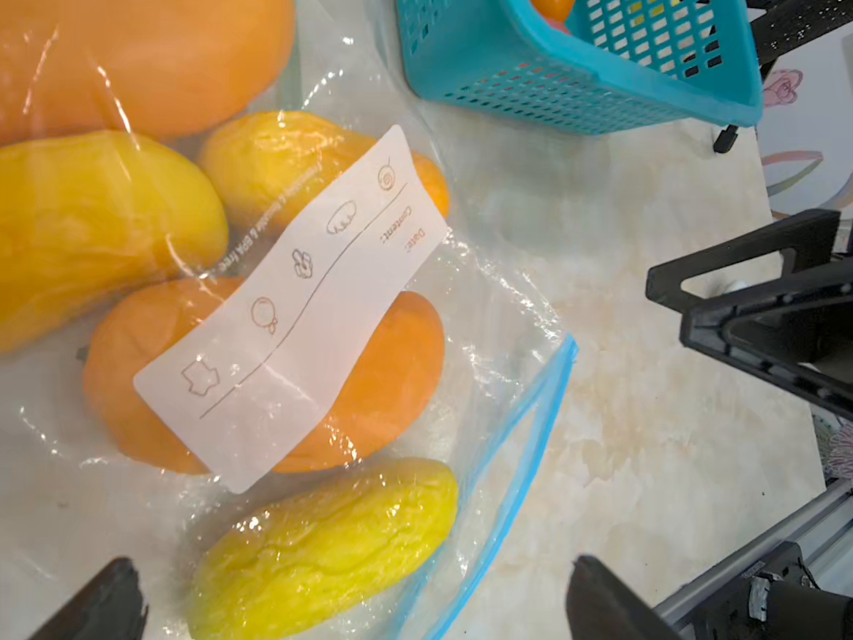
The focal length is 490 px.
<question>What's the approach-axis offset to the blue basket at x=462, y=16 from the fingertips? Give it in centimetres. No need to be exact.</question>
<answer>21 centimetres</answer>
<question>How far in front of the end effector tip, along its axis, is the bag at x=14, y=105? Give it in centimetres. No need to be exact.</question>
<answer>9 centimetres</answer>
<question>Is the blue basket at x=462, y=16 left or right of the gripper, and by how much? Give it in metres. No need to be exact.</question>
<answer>Right: 0.05 metres</answer>
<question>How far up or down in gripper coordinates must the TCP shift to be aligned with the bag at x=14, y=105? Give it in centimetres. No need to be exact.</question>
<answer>Up: 7 centimetres</answer>
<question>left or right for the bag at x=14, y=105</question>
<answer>Left</answer>
